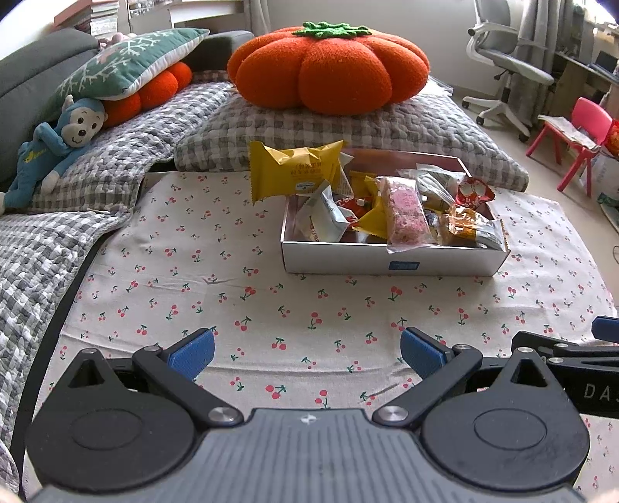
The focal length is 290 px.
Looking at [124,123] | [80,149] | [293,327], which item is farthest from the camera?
[124,123]

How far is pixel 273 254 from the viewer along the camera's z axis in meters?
0.333

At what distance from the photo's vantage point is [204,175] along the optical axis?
1.447 ft

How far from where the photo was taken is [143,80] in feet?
1.476

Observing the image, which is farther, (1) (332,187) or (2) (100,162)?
(2) (100,162)

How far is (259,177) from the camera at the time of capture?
29.7cm

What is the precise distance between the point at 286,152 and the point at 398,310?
20.8cm

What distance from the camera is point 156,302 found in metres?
0.293

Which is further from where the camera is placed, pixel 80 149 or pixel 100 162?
pixel 80 149

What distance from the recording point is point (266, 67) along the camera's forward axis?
0.364 meters

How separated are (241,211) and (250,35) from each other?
2.379ft

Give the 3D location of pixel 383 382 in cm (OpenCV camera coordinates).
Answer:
(6.7, 10.5, 23.0)

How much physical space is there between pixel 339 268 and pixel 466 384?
0.734ft

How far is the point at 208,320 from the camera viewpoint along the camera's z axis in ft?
0.917

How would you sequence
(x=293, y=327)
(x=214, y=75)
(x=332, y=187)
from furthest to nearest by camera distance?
(x=214, y=75) → (x=332, y=187) → (x=293, y=327)

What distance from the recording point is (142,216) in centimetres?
37.3

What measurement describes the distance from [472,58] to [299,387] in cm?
193.3

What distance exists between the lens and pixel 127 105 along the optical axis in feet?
1.621

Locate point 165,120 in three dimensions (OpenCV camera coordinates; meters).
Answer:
(-0.296, -0.297, 0.496)

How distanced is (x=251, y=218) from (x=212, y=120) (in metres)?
0.231

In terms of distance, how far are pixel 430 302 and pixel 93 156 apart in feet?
1.975

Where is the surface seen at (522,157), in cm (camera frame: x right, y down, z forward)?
(117.9, -57.6, 116.7)

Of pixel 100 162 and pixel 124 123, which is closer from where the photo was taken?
pixel 100 162
